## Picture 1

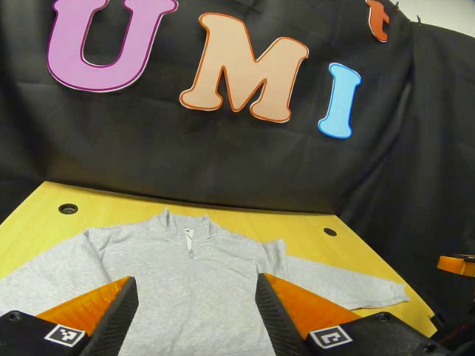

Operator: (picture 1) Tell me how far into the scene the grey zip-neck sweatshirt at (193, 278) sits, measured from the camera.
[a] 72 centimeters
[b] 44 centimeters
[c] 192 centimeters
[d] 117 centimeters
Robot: [b]
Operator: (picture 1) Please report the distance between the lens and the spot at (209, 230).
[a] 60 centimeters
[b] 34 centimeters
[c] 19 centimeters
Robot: [a]
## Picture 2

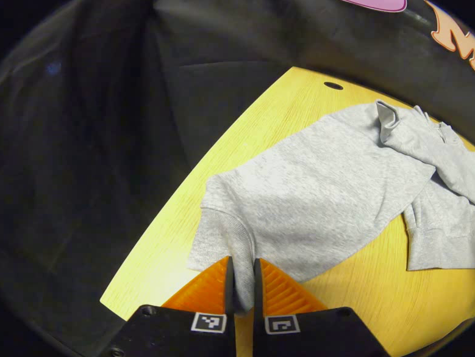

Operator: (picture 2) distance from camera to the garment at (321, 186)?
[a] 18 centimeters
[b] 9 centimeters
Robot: [a]
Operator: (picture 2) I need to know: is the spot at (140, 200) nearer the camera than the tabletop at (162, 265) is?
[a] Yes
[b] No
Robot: [b]
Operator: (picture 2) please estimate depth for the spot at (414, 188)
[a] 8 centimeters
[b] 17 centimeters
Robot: [b]
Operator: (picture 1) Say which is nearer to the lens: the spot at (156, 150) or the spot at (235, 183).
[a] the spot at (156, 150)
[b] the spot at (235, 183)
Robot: [a]
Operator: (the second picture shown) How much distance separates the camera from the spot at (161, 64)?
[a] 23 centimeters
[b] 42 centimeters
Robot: [b]
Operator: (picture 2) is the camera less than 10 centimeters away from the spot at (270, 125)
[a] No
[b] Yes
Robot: [a]
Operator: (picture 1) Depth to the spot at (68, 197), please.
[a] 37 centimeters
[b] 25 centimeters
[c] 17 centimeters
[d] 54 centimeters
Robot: [d]
